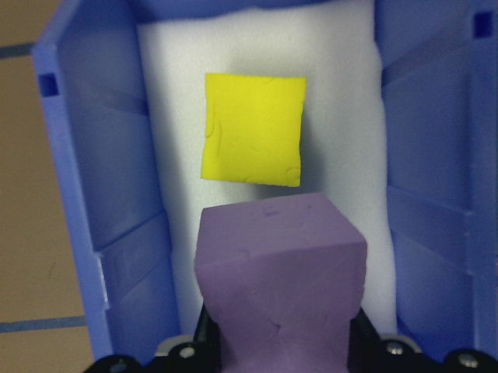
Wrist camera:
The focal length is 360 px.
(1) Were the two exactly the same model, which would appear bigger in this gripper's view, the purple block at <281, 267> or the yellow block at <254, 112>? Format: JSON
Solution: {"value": "the purple block"}
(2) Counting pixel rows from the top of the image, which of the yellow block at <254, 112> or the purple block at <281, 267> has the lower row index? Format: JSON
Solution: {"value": "the yellow block"}
